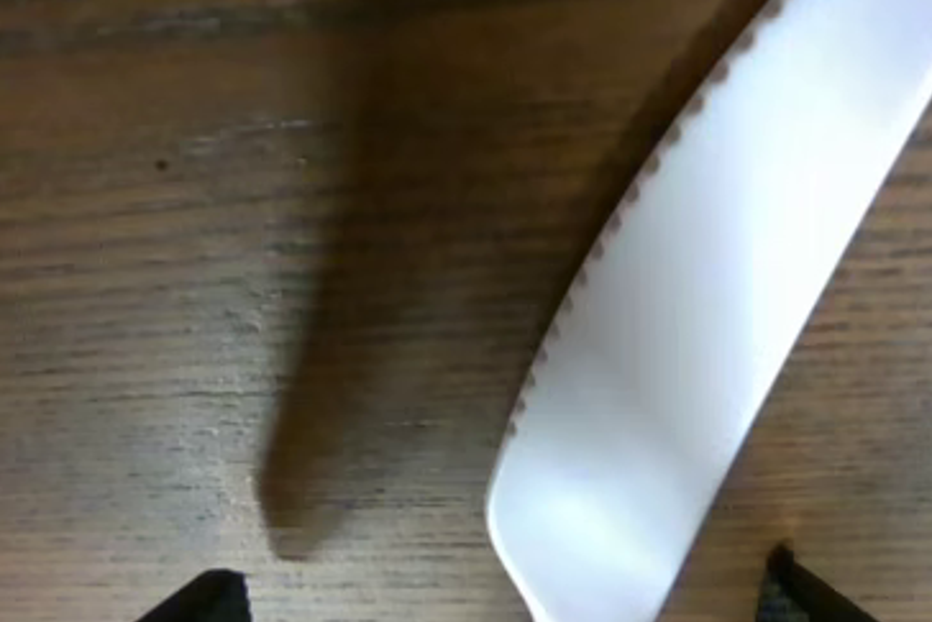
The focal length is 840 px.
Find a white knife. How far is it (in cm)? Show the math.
Pixel: (731, 226)
Edges: (593, 248), (789, 350)
Apparent span = √((789 − 593)² + (350 − 248)²) = 221 px
True span ≈ 2.1 cm
Depth = focal length × true span / apparent span = 840 × 2.1 / 221 = 8.0 cm
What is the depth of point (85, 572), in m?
0.11
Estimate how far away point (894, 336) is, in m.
0.08
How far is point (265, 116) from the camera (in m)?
0.07
